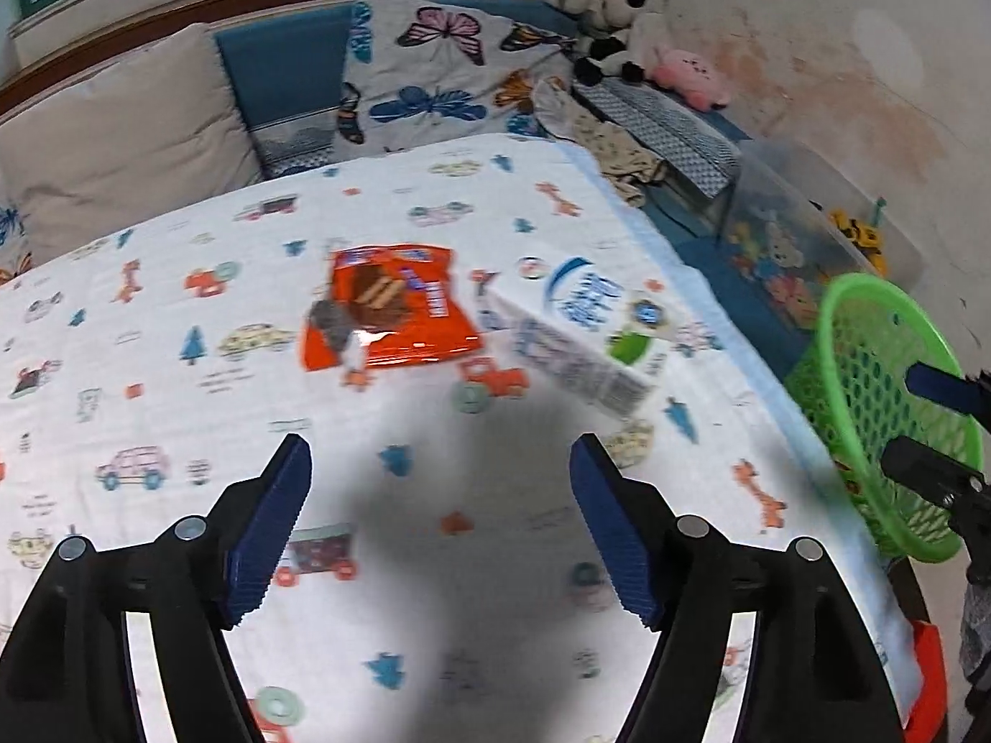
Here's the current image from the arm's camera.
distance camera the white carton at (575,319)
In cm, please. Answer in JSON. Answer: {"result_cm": 22.7}
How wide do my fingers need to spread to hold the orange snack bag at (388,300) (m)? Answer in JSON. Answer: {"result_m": 0.083}
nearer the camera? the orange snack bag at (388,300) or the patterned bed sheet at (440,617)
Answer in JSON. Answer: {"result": "patterned bed sheet"}
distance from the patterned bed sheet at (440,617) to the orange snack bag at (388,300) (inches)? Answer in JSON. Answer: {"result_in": 6.8}
